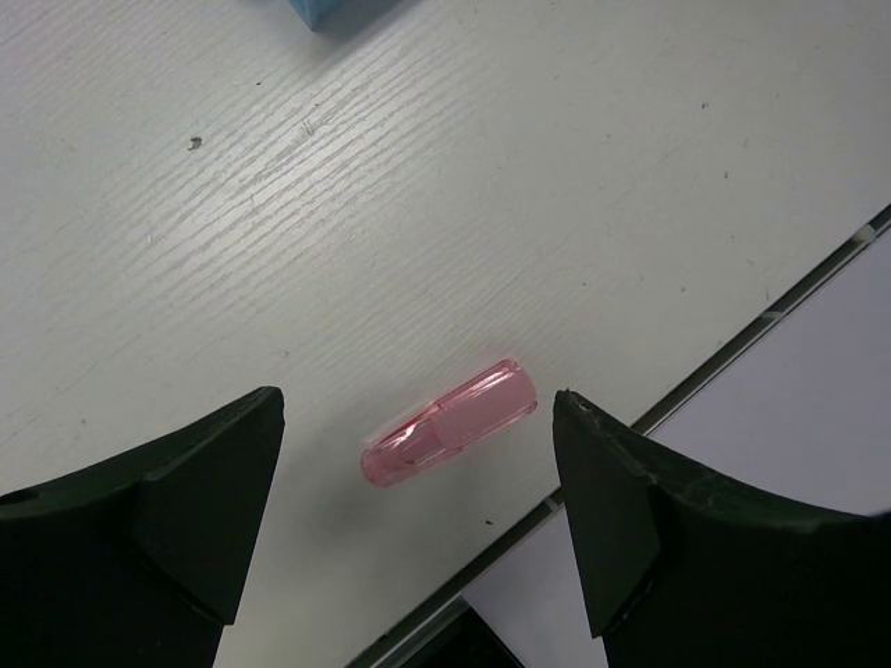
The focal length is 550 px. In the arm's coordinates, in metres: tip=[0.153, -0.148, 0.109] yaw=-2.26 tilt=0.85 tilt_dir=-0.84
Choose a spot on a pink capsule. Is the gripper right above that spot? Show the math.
Pink capsule: pixel (490, 402)
Going straight down, the gripper lands at: (386, 365)
Offset right in the image ~ 0.046 m
Offset up in the image ~ -0.017 m
Image right, in the arm's axes = (cos(yaw), sin(yaw)) = (cos(-2.26), sin(-2.26)) = (-0.636, -0.772)
Image up, in the arm's axes = (-sin(yaw), cos(yaw)) = (0.772, -0.636)
Move = offset right * image right + offset up * image up = 0.046 * (-0.636, -0.772) + (-0.017) * (0.772, -0.636) = (-0.042, -0.025) m
Target = tip + move = (0.153, -0.148) + (-0.042, -0.025) = (0.111, -0.173) m
Distance to move = sqrt((-0.042)**2 + (-0.025)**2) = 0.049 m
Lined up (within 0.02 m)? 0.049 >= 0.02, so no
